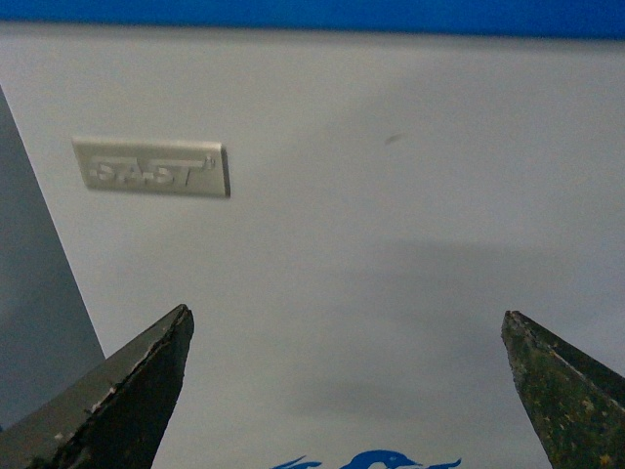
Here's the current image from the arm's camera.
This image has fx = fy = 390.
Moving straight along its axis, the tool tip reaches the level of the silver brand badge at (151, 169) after 12.6 cm.
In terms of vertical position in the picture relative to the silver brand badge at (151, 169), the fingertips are further down.
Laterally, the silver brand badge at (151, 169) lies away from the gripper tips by 9.6 cm left.
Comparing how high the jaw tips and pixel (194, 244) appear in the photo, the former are lower.
